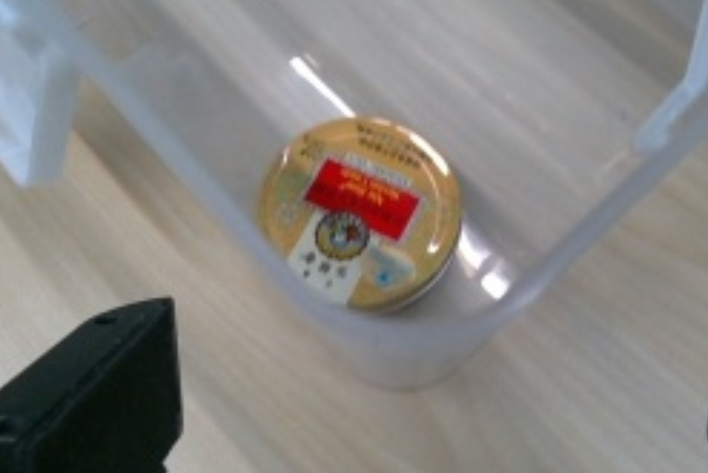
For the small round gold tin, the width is 70 mm.
